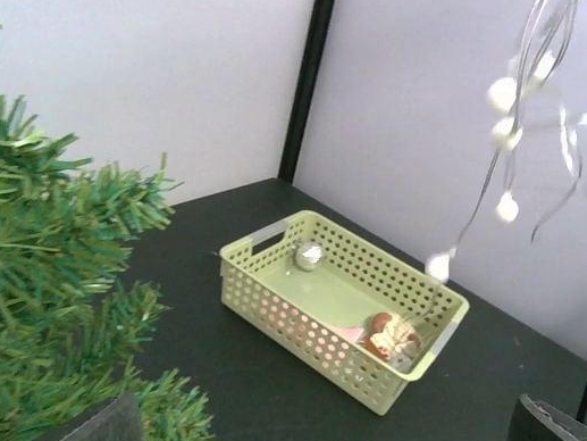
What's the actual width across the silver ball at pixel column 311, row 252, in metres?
0.045m.
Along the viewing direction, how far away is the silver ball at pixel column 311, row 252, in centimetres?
70.7cm.
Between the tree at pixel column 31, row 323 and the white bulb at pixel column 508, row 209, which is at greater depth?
The white bulb.
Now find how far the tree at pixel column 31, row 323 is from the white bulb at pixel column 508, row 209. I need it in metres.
0.750m.
